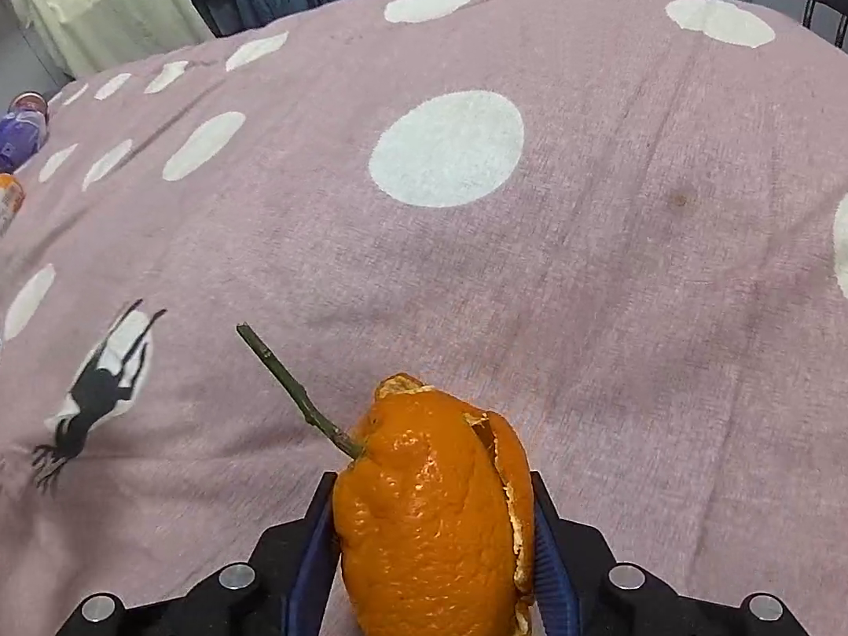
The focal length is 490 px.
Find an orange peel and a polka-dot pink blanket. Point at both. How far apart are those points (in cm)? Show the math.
Orange peel: pixel (433, 552), depth ≈ 8.8 cm
Polka-dot pink blanket: pixel (669, 269), depth ≈ 15.6 cm
Difference in the image plane ≈ 11.0 cm
Depth difference = 15.6 - 8.8 = 6.8 cm
Total distance = sqrt(difference in the image plane^2 + depth difference^2) = sqrt(11.0^2 + 6.8^2) = 12.9 cm
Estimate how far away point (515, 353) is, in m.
0.18
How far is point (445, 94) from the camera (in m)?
0.21
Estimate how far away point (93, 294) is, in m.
0.24
